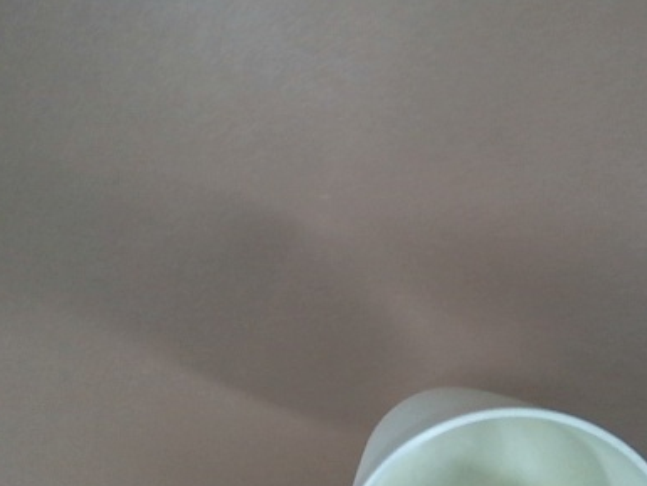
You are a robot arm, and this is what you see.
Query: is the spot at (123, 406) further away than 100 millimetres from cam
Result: Yes
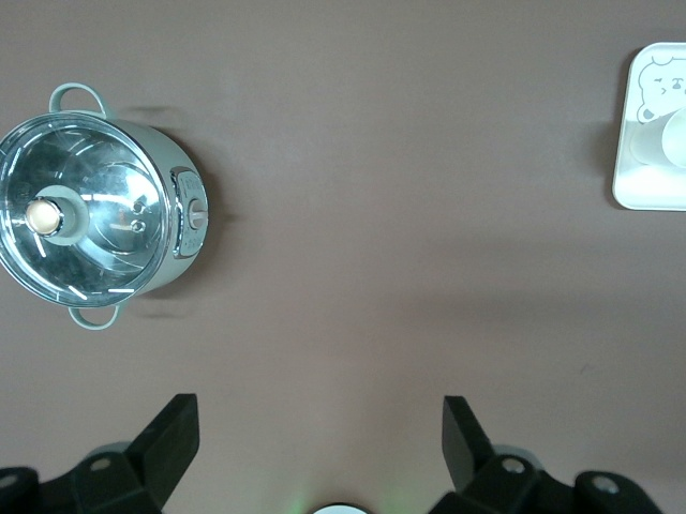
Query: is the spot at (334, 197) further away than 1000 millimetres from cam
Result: No
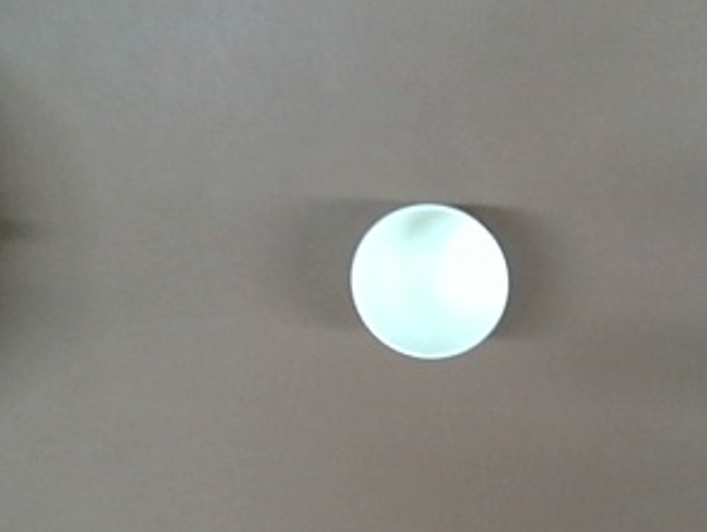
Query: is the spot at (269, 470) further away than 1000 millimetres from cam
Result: No
